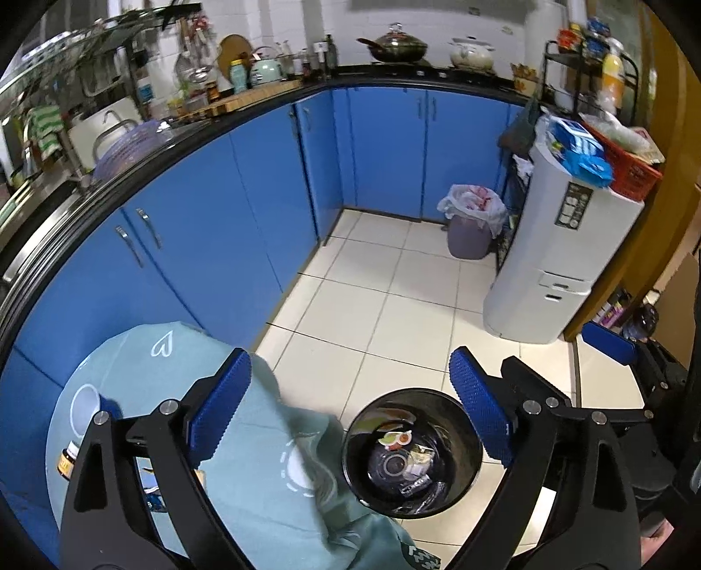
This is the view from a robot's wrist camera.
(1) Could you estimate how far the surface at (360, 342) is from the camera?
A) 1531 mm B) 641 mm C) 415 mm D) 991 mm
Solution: D
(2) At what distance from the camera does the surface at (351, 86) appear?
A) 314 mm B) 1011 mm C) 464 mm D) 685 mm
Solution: B
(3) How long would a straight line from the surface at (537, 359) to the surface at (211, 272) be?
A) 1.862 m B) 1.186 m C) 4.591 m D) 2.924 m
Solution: B
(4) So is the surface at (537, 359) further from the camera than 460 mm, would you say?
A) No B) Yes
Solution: B
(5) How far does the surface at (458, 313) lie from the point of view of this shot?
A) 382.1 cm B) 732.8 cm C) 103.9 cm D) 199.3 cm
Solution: C
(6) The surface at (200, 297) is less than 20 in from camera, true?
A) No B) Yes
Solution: A
